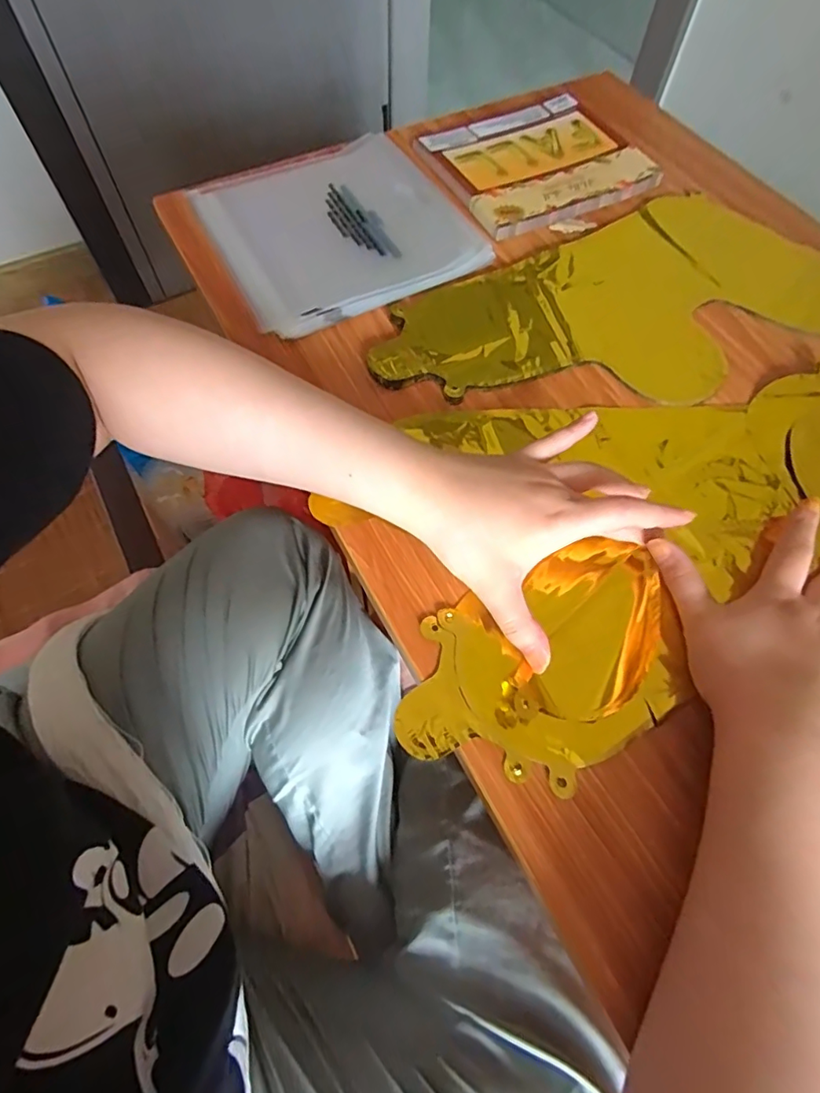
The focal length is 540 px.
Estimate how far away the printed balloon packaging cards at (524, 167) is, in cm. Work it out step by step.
Opposite edges: (416, 139), (660, 181)
Physical size ≈ 24.5 cm
Size in pixels = √((660 - 416)² + (181 - 139)²) = 248 px
Distance from the camera = focal length · physical size / size in pixels = 540 · 24.5 / 248 = 53.3 cm
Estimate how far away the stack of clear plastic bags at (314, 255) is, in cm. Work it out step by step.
Opposite edges: (189, 193), (493, 259)
Physical size ≈ 27.9 cm
Size in pixels = √((493 - 189)² + (259 - 193)²) = 311 px
Distance from the camera = focal length · physical size / size in pixels = 540 · 27.9 / 311 = 48.4 cm
